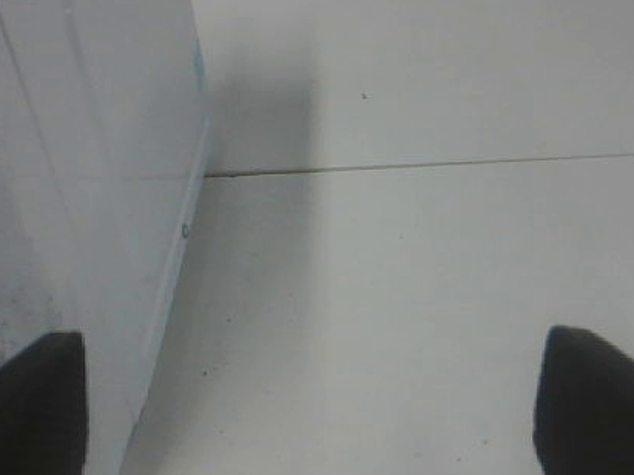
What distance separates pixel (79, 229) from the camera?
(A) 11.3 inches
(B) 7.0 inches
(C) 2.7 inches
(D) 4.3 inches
A
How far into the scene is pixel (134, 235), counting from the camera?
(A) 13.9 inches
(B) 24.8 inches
A
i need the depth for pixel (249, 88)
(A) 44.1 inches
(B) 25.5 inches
B
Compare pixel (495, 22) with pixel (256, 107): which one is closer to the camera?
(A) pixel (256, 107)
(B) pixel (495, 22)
A
